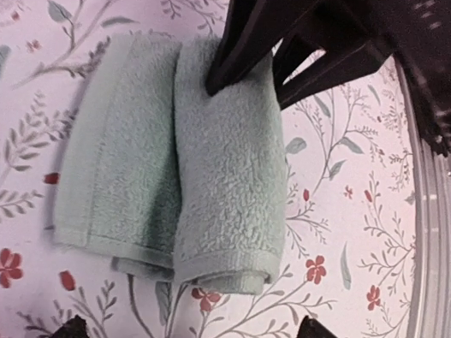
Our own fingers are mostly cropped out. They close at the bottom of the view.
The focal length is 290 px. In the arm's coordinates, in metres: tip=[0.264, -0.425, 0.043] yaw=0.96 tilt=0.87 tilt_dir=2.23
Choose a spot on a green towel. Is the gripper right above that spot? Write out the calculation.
Green towel: at (231, 227)
Spot straight below the gripper: (167, 326)
Error right in the image ≈ 0.009 m
Error up in the image ≈ 0.037 m
Image right, in the arm's axes = (cos(yaw), sin(yaw)) = (cos(0.96), sin(0.96)) = (0.574, 0.819)
Image up, in the arm's axes = (-sin(yaw), cos(yaw)) = (-0.819, 0.574)
Move = error right × image right + error up × image up = 0.009 × (0.574, 0.819) + 0.037 × (-0.819, 0.574) = (-0.025, 0.029) m
New position = tip + move = (0.264, -0.425) + (-0.025, 0.029) = (0.239, -0.396) m
Length of the move = √((-0.025)² + 0.029²) = 0.038 m
Lined up (within 0.02 m)? 0.038 ≥ 0.02, so no
